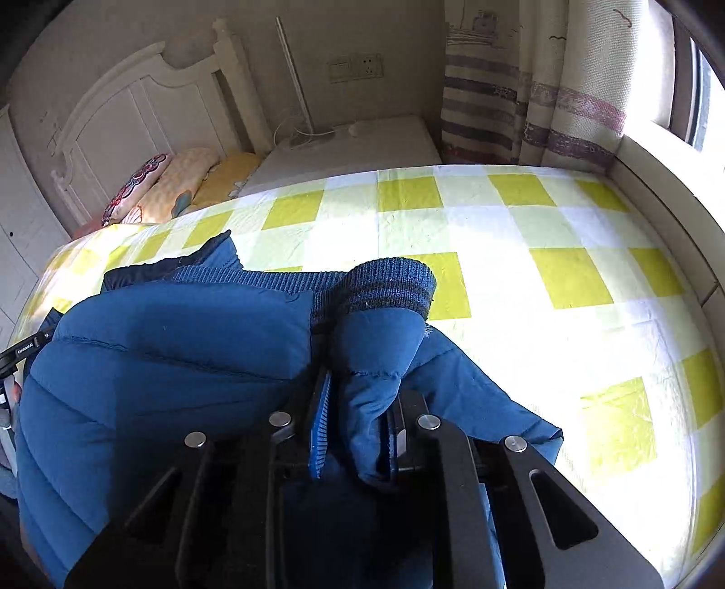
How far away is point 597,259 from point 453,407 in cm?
17.1

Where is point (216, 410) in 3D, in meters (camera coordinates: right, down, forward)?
(-0.073, 0.054, 0.116)

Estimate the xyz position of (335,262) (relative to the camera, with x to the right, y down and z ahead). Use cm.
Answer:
(-2.2, -2.8, 20.4)

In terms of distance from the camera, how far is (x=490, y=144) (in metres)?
0.542

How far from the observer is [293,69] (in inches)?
24.16

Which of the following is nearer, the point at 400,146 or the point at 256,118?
the point at 400,146

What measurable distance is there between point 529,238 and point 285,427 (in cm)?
20.7

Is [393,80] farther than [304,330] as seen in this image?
Yes

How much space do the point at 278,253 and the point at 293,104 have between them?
86.5 centimetres

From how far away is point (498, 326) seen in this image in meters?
0.149

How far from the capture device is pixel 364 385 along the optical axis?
9.2 cm

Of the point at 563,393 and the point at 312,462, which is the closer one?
the point at 312,462

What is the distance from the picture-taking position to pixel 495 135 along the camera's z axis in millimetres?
521

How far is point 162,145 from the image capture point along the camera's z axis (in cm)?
80.3

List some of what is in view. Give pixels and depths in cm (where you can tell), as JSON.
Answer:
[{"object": "curtain", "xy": [544, 80]}, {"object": "white headboard", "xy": [136, 103]}, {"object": "jacket", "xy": [172, 362], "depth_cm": 13.5}]

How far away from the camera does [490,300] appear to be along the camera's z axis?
6.33 inches

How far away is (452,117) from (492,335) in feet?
2.068

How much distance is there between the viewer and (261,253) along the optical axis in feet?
0.752
